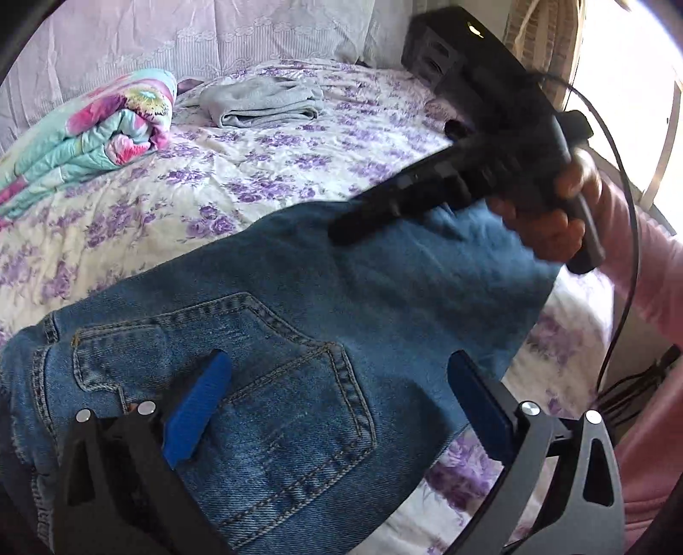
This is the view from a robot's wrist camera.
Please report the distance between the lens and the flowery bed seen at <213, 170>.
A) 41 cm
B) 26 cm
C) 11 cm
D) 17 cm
B
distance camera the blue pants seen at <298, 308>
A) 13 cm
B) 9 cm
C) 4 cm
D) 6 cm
A
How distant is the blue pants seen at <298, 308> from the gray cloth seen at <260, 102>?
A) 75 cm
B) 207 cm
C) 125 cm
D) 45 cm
D
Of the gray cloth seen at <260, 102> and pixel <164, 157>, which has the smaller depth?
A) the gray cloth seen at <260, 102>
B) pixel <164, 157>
B
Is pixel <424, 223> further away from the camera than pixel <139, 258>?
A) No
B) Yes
B
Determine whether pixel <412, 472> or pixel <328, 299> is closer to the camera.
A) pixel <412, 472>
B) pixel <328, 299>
A
